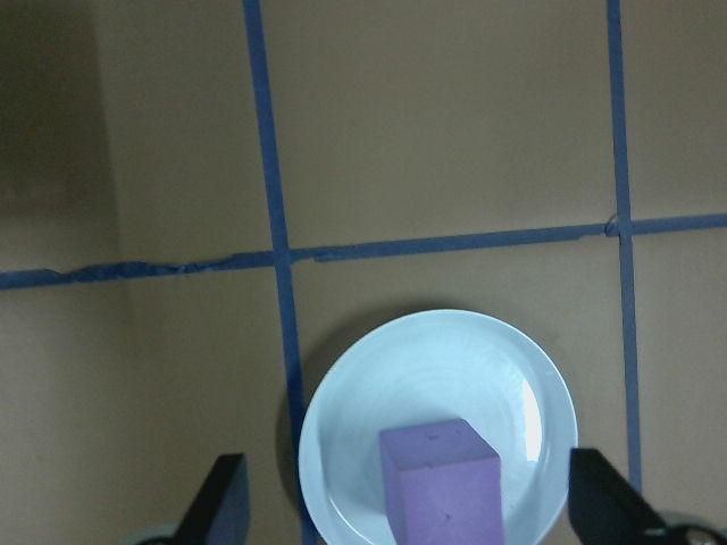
In terms of distance from the camera, by what margin does the light-blue plate seen at <454, 362> exceed the purple block seen at <441, 483>?
[A] 0.08 m [B] 0.06 m
[B]
In terms of distance from the camera, by what margin does the spot at pixel <684, 257> exceed the spot at pixel <201, 313>?
[A] 0.05 m [B] 0.02 m [C] 0.03 m
[A]
In terms of distance from the camera, by what margin does the spot at pixel <534, 390> exceed the spot at pixel <59, 50>?
[A] 0.06 m [B] 0.10 m
[A]
Guess how far the spot at pixel <501, 251> is from the lens.
[A] 0.35 m [B] 0.22 m
[A]
what depth is the spot at pixel <420, 132> at
[A] 0.61 m [B] 0.33 m [C] 1.99 m [D] 1.10 m
[B]
Estimate the distance from the camera to the spot at pixel <425, 76>.
[A] 0.33 m [B] 0.53 m
[A]
